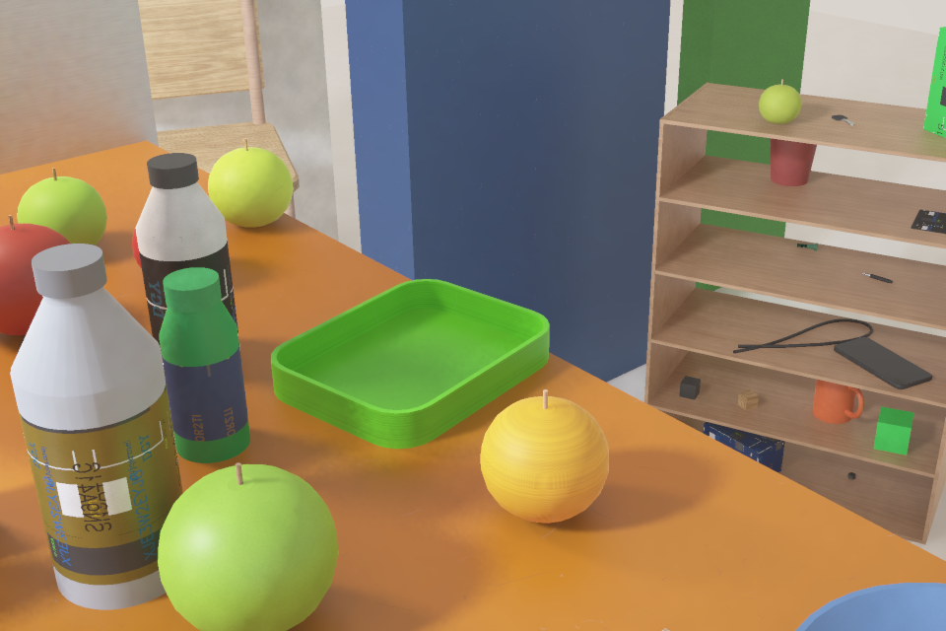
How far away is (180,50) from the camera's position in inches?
98.99

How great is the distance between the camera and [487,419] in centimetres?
71.2

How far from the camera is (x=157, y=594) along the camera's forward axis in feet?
1.873

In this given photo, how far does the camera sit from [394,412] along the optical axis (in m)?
0.675

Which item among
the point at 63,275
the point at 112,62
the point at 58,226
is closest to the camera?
the point at 63,275

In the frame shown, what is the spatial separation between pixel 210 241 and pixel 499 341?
20.1 centimetres

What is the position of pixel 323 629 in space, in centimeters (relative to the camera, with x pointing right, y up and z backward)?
(-6.9, -14.6, -55.0)

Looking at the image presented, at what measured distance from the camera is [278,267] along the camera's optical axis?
0.916 metres

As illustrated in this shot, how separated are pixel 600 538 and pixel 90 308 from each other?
27.6 centimetres

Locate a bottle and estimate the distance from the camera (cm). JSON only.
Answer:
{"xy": [96, 433], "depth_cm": 52.1}

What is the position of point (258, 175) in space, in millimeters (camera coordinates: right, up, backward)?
(-173, 113, -952)

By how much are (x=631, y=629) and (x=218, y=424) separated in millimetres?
261

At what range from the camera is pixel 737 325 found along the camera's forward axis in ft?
6.962

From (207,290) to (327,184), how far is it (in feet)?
8.137

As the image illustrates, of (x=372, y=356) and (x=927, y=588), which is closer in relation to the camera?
(x=927, y=588)

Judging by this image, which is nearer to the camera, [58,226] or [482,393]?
[482,393]

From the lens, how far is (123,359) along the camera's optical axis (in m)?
0.522

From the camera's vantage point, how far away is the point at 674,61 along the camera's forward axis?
4791 millimetres
